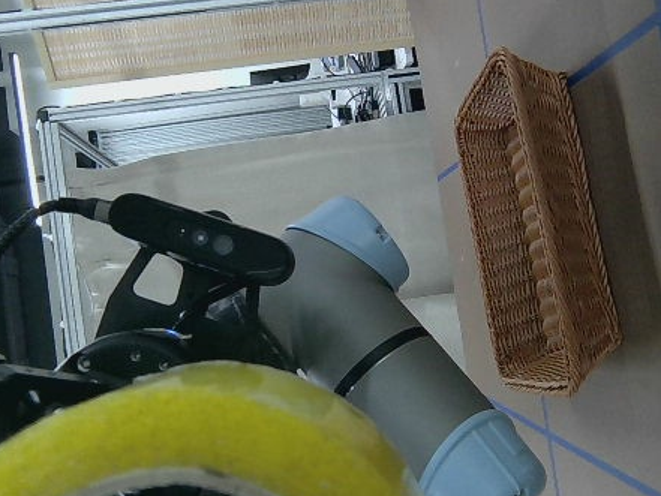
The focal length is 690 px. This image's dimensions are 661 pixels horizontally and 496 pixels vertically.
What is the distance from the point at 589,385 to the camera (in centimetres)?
72.8

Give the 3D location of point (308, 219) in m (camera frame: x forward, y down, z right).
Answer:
(0.447, -0.018, -0.014)

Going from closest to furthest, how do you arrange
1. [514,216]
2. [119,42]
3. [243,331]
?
[243,331]
[514,216]
[119,42]

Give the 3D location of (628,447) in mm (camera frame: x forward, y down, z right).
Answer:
(663, 194, 290)

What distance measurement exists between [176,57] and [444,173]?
93.2 cm

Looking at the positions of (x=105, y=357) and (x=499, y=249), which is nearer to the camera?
(x=105, y=357)

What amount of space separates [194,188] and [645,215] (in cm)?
146.7

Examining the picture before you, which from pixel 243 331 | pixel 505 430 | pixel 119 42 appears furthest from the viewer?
pixel 119 42

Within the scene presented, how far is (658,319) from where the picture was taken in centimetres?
57.3

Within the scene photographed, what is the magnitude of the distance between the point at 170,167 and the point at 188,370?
1.842 metres

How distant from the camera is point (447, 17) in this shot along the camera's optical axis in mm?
1059

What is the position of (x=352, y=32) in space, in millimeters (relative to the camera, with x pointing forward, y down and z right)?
(1837, -574, 60)

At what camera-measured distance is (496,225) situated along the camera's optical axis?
2.790 ft

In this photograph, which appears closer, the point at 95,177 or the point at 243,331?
the point at 243,331

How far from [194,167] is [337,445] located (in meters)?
1.842

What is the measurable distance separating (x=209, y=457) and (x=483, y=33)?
889mm

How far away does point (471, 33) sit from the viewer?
95.6 cm

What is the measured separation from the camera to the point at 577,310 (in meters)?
0.620

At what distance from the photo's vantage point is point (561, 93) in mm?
665

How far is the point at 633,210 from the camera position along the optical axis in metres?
0.588

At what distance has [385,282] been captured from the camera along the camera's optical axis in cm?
43.0

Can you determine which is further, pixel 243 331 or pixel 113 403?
pixel 243 331
